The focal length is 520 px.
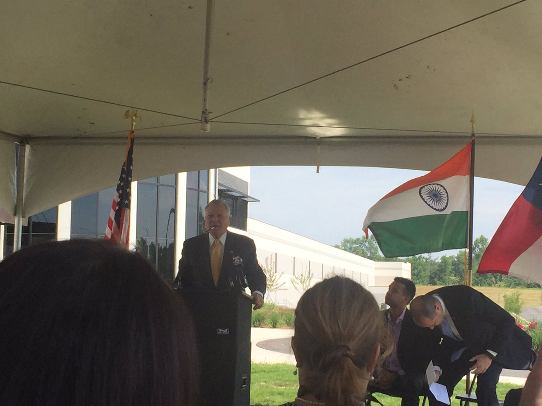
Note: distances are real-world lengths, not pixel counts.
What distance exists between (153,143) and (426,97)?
2.46 meters

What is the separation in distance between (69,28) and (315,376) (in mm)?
2441

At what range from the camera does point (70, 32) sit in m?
2.90

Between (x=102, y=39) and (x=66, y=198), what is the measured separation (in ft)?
7.71

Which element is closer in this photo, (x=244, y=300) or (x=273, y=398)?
(x=244, y=300)

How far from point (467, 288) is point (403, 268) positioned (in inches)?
1724

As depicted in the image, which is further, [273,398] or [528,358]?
[273,398]

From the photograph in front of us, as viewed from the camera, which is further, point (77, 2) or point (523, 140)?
point (523, 140)

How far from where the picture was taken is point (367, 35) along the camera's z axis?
9.37ft

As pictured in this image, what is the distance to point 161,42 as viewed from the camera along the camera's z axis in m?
3.04

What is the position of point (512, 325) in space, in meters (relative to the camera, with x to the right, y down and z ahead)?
(1.71, 0.87, 3.63)

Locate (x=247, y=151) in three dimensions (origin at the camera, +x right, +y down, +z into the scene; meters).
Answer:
(-0.21, -0.46, 4.66)

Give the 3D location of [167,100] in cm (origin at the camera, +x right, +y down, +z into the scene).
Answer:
(-79, -78, 392)

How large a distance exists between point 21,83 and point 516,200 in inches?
129

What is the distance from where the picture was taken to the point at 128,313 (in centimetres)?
45

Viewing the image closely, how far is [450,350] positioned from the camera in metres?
3.81

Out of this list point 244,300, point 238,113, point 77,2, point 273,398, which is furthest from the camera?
point 273,398

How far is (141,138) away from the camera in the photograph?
475cm

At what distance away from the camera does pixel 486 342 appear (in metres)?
3.63

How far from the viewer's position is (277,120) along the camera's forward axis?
421 centimetres

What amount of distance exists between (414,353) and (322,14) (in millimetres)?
2621

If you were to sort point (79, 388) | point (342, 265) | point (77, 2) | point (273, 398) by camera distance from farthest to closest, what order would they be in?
point (342, 265), point (273, 398), point (77, 2), point (79, 388)

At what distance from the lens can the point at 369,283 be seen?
47.0 m
